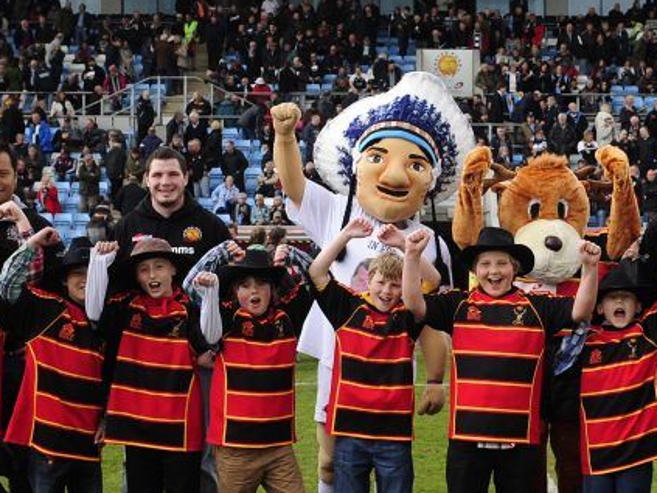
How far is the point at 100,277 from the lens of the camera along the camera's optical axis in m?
6.17

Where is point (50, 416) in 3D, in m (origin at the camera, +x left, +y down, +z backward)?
(1.18, 0.72, -6.12)

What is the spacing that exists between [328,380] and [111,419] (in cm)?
97

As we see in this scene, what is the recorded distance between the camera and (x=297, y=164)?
21.6 ft

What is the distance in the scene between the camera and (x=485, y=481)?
5.99 metres

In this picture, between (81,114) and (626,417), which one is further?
(81,114)

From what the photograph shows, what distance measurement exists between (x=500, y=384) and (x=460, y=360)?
0.68 feet

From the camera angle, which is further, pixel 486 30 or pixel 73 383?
pixel 486 30

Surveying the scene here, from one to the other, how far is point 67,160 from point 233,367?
757 inches

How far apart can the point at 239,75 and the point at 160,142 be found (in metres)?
5.65

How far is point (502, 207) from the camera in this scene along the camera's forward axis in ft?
22.2

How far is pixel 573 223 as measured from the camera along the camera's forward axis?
6736 millimetres

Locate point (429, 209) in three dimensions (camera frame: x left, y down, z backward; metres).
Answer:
(-0.53, -0.19, -7.34)

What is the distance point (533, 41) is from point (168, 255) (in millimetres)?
26707

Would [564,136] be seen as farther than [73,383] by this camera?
Yes

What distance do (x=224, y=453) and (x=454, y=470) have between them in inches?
39.2

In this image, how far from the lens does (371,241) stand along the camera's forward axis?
6.60m

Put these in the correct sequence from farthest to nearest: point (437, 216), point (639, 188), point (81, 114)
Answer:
point (81, 114), point (639, 188), point (437, 216)

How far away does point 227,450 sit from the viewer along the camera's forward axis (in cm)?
610

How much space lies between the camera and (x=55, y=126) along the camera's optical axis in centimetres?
2619

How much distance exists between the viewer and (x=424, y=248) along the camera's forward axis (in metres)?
6.19

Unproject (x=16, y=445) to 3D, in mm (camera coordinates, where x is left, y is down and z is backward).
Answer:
(1357, 869, -6275)

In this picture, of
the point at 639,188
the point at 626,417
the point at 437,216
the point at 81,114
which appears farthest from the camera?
the point at 81,114
